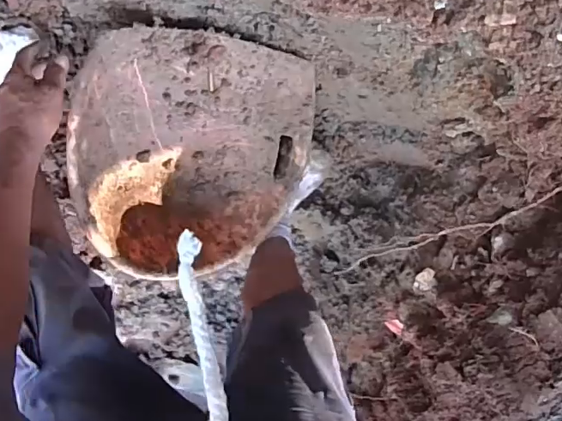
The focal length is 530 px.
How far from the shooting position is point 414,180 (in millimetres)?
897

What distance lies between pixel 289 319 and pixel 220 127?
0.351 meters

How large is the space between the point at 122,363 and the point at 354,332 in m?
0.587

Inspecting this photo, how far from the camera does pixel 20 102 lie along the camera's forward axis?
43.8 centimetres

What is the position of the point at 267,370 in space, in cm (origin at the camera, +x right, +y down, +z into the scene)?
(-1.6, 21.1, 67.6)

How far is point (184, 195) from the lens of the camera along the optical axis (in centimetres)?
96.9

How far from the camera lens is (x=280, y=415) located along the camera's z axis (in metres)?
0.605

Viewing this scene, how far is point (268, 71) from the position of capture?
0.828m

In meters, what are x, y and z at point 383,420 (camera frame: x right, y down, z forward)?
(0.183, 0.380, 0.884)

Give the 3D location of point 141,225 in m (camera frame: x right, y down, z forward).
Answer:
(-0.243, 0.032, 0.911)

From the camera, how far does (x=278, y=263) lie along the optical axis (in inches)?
36.11

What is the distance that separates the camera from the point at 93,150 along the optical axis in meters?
0.774

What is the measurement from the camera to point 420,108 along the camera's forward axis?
2.519 feet

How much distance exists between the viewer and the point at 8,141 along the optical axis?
1.375 feet
